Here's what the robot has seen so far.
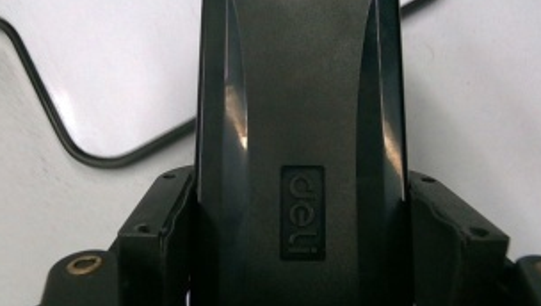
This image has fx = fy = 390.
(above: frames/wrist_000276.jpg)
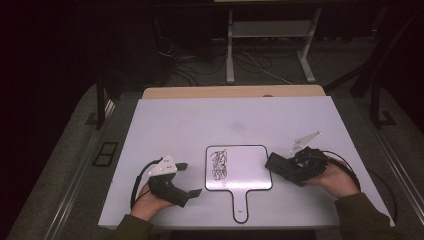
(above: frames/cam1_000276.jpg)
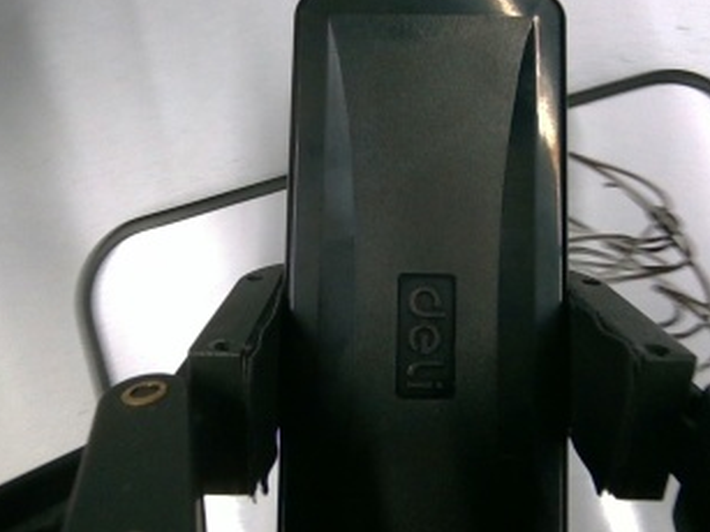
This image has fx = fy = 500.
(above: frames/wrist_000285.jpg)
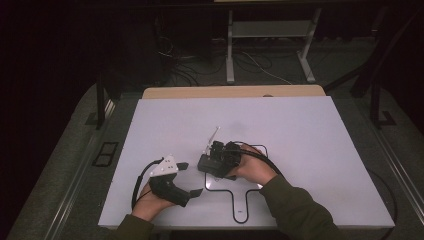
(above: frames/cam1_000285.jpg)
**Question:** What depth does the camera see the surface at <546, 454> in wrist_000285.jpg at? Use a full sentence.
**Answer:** The surface at <546, 454> in wrist_000285.jpg is at a depth of 75mm.

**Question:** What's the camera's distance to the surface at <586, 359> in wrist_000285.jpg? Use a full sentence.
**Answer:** The z-distance from the camera to the surface at <586, 359> in wrist_000285.jpg is 73mm.

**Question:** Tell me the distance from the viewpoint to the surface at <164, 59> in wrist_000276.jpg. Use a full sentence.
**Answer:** Measured from the camera, the surface at <164, 59> in wrist_000276.jpg is 139mm away.

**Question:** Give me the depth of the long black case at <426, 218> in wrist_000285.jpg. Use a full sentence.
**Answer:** The z-distance from the camera to the long black case at <426, 218> in wrist_000285.jpg is 77mm.

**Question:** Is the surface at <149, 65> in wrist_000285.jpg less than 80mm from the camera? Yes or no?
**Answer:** no

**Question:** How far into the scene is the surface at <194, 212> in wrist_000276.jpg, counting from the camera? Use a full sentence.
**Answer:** By my estimate, the surface at <194, 212> in wrist_000276.jpg is 77mm from the camera.

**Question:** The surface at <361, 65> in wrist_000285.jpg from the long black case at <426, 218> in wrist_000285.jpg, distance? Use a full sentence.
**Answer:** The actual distance between the surface at <361, 65> in wrist_000285.jpg and the long black case at <426, 218> in wrist_000285.jpg is close to 26mm.

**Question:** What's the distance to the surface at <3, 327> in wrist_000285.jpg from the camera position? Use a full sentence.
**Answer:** The surface at <3, 327> in wrist_000285.jpg sits 115mm from the camera.

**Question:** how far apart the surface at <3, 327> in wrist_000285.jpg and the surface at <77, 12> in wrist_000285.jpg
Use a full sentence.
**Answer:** The actual distance between the surface at <3, 327> in wrist_000285.jpg and the surface at <77, 12> in wrist_000285.jpg is close to 76mm.

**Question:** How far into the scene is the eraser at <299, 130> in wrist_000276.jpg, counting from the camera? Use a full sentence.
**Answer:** The image puts the eraser at <299, 130> in wrist_000276.jpg at a depth of 79mm.

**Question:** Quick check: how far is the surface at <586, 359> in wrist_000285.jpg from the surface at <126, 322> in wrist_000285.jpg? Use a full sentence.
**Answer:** The 3D distance between the surface at <586, 359> in wrist_000285.jpg and the surface at <126, 322> in wrist_000285.jpg comes to 94mm.

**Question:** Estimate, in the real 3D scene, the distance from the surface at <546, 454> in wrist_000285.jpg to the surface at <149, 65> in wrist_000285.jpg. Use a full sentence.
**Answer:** The actual distance between the surface at <546, 454> in wrist_000285.jpg and the surface at <149, 65> in wrist_000285.jpg is close to 118mm.

